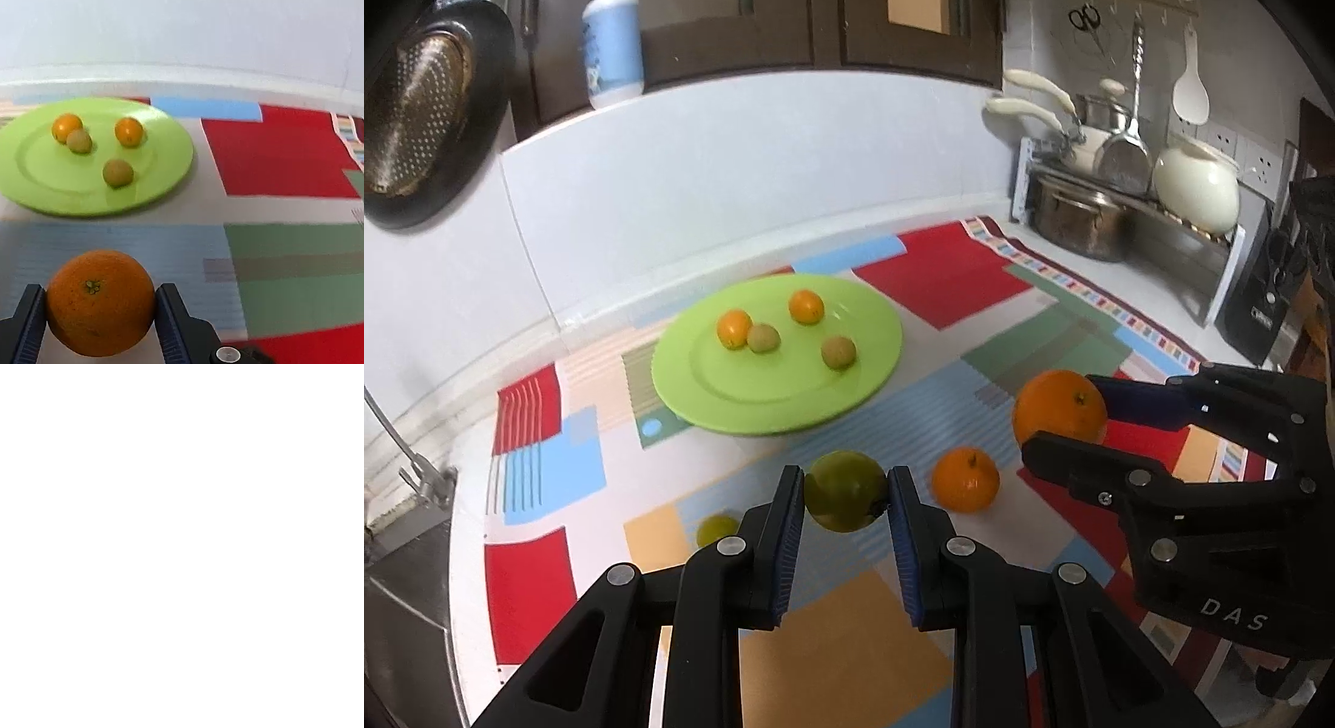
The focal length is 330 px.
How far does the camera sit from the lime-green plate at pixel [37, 178], in cm? Digits only.
29.7
What's the z-distance of pixel [1, 171] from the camera, in cm? Digits only.
28.1
Which is closer to the camera if you compare pixel [232, 91] and pixel [150, 263]?
pixel [150, 263]
How far does pixel [144, 11] lie from the point of view of this shot, in cm? Digits only.
38.0
Checking: how far is pixel [343, 315] from my camera right now, in cm? Digits only.
22.5
What is the depth value of pixel [193, 175], in cm? Digits only.
33.8
I'd like the distance from the camera to pixel [130, 219]. Use cm. Digits only.
27.7
